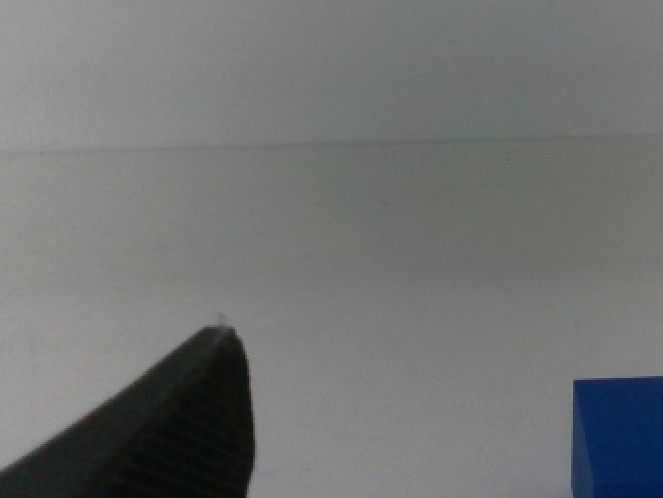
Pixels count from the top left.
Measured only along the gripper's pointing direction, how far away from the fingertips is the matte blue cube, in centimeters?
about 14.9 cm
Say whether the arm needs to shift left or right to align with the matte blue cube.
right
